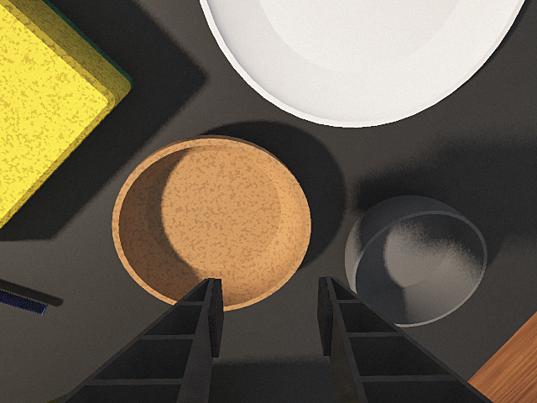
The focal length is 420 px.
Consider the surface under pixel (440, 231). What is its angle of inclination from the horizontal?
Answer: 0 deg
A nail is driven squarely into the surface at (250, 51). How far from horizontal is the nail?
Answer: 67 deg
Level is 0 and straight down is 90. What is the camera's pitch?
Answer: 64 deg
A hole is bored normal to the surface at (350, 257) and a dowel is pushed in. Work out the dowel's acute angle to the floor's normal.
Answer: 86 deg
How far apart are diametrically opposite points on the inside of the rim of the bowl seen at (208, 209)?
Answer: 80 mm
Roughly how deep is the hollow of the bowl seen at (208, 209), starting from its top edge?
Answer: 18 mm
